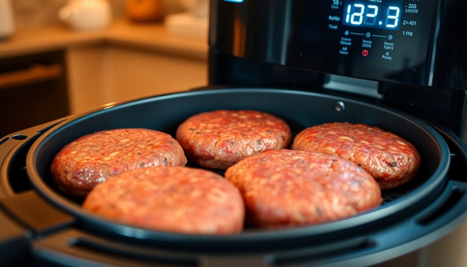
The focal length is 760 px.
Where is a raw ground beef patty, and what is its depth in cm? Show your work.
Location: (171, 200)
Edges: (88, 194), (243, 207)
Size in the image = sqrt((243 - 88)^2 + (207 - 194)^2) = 156 px
True size: about 9.8 cm
Distance = focal length * true size / size in the image = 760 * 9.8 / 156 = 47.7 cm
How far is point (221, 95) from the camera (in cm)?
67.2
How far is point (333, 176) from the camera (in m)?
0.51
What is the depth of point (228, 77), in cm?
69.7
